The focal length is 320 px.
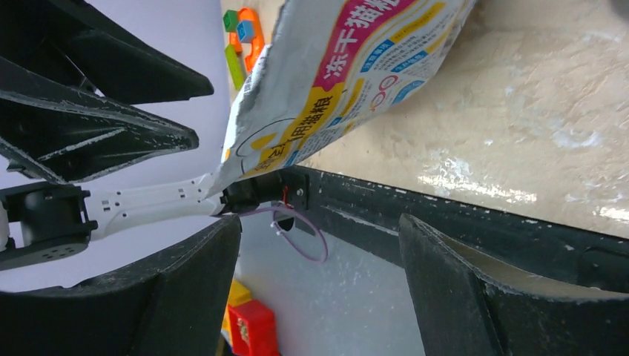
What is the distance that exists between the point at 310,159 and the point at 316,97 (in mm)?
377

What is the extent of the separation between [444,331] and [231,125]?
15.8 cm

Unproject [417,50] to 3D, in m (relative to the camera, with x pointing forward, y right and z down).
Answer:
(0.222, 0.068, -0.092)

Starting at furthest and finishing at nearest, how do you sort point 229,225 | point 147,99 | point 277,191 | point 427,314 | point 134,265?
point 277,191 > point 147,99 > point 229,225 > point 427,314 > point 134,265

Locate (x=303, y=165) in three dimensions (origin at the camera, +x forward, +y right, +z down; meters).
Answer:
(0.609, -0.033, -0.033)

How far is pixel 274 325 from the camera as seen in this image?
0.813 meters

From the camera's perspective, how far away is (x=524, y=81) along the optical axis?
299 mm

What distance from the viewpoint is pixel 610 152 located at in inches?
10.27

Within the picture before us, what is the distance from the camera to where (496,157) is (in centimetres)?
33.2

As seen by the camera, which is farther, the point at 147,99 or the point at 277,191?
the point at 277,191

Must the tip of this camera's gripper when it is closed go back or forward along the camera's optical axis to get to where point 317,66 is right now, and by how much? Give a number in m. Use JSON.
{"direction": "forward", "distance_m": 0.032}

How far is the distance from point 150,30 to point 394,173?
0.657 m

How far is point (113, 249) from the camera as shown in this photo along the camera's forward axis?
0.749 metres

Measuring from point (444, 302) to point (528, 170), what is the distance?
0.279 m

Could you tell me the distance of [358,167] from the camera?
0.495 meters

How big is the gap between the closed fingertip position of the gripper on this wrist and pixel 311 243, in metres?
0.484

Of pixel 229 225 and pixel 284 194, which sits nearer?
pixel 229 225

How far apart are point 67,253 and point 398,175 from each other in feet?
1.506

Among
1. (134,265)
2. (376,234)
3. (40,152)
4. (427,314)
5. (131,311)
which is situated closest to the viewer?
(131,311)

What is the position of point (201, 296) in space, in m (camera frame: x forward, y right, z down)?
(0.100, -0.037, 0.036)

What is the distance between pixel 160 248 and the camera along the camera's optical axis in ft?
2.675

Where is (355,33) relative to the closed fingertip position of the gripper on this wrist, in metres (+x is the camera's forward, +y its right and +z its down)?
(0.025, 0.021, -0.106)

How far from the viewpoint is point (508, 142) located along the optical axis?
321 millimetres

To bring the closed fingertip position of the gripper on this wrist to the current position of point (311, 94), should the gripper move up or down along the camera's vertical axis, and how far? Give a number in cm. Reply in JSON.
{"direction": "up", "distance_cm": 8.1}

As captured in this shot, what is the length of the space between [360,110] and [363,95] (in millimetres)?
25

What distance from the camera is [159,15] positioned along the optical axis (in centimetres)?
73.1

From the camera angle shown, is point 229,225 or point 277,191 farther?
point 277,191
